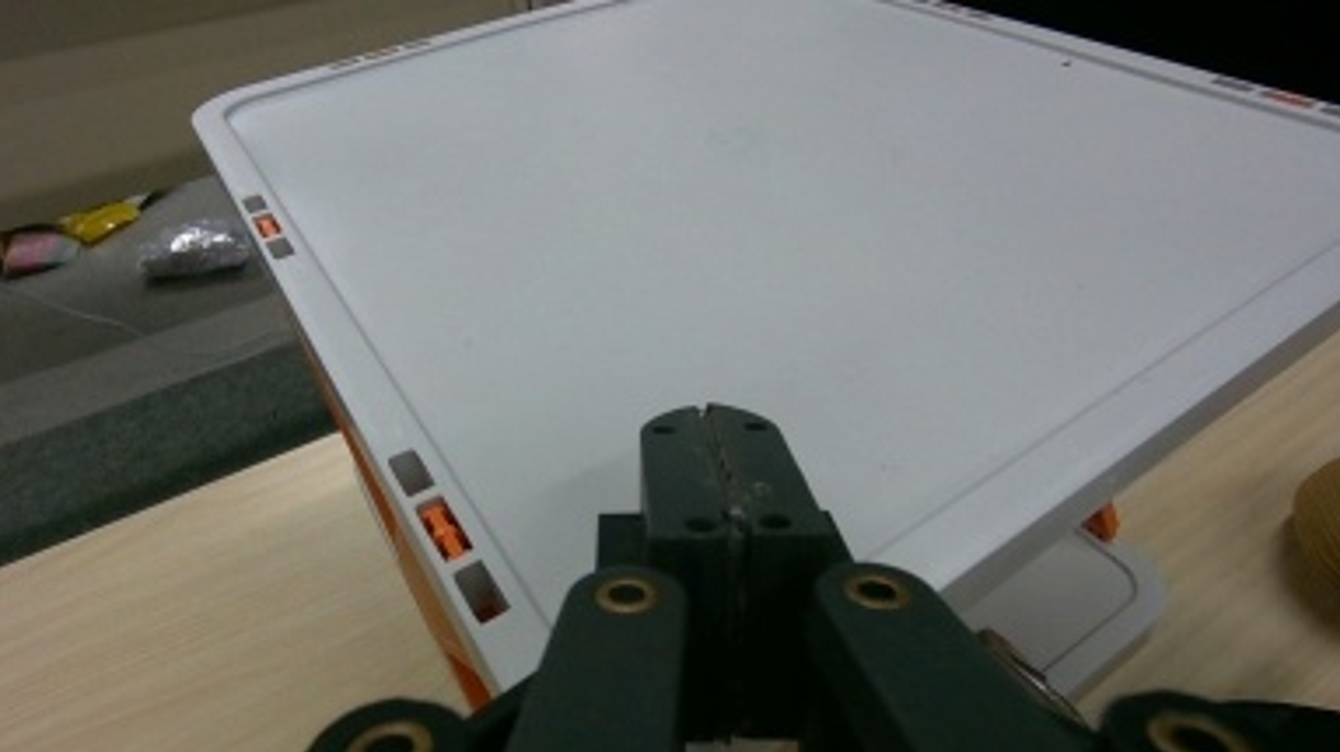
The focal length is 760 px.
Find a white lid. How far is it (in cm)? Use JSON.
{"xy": [813, 264], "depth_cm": 15.8}
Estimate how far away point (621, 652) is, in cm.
6.2
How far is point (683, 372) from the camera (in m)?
0.123
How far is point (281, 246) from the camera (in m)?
0.170
